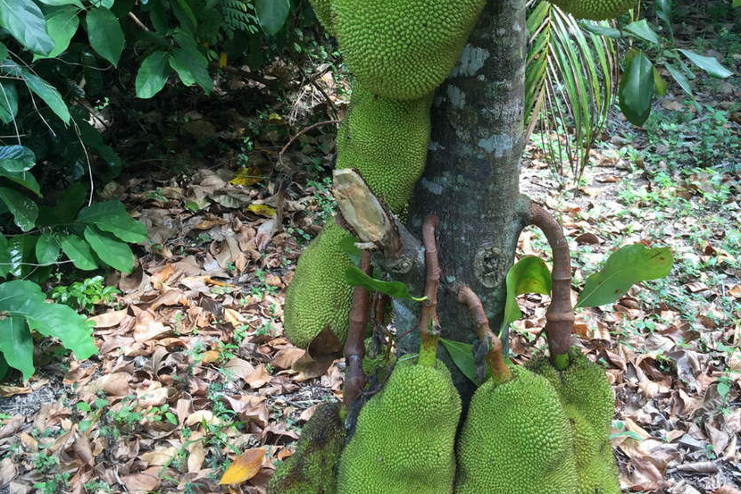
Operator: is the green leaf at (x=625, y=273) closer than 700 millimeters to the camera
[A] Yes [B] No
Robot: [B] No
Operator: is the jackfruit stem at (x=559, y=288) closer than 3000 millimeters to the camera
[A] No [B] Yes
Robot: [B] Yes
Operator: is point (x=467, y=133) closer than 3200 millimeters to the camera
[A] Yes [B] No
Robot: [A] Yes
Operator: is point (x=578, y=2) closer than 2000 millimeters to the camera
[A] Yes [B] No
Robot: [A] Yes
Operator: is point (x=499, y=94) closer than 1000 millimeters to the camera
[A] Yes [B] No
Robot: [B] No
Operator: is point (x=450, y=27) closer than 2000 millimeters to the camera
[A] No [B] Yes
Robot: [B] Yes
